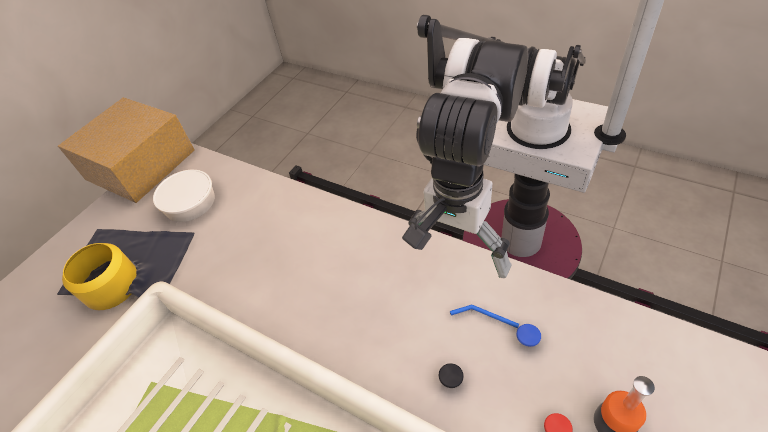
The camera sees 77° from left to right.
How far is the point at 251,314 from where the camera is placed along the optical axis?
1.281 m

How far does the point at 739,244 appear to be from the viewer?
2170 millimetres

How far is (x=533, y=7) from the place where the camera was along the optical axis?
236.3cm

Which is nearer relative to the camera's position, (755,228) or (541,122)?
(541,122)

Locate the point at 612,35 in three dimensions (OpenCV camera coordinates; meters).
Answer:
(1.065, -0.842, 2.271)

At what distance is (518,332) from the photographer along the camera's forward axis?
44.80 inches

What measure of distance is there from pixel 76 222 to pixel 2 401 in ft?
1.901

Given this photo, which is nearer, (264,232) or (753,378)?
(753,378)

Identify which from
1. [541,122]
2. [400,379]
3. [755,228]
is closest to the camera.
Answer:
[400,379]

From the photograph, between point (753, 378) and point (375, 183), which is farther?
point (375, 183)

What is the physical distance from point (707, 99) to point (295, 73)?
8.161 feet

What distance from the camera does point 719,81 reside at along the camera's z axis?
7.153 ft

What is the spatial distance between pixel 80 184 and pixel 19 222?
1.066 feet

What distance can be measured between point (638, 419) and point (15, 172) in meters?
2.600

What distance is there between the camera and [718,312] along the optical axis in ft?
6.487

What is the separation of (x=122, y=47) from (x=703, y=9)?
8.842 ft

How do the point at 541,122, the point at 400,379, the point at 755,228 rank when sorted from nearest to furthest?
the point at 400,379, the point at 541,122, the point at 755,228

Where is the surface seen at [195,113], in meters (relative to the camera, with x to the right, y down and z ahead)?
(-1.170, -0.636, 3.022)

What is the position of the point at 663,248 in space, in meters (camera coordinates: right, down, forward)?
(1.262, 0.147, 2.199)

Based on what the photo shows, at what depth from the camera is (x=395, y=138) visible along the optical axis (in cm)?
288.7

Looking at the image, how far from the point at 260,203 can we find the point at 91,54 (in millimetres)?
1508

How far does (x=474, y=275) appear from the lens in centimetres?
128.3

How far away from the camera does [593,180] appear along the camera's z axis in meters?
2.506
